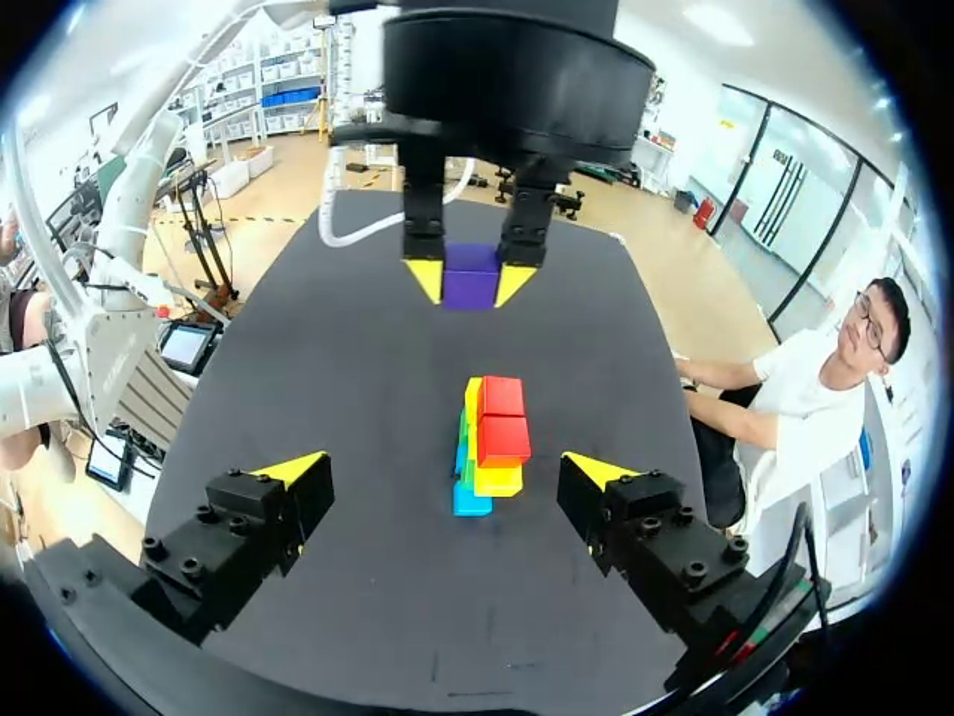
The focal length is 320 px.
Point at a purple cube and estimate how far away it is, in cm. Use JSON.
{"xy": [471, 267], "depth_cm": 17.7}
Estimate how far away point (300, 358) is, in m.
0.351
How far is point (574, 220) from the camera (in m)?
2.216
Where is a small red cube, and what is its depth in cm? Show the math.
Location: (501, 433)
Endpoints: (477, 441), (529, 441)
Span in the image = 529 - 477 = 52 px
True span: about 3.5 cm
Depth = focal length * true span / span in the image = 320 * 3.5 / 52 = 21.5 cm
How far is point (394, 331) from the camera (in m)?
0.393
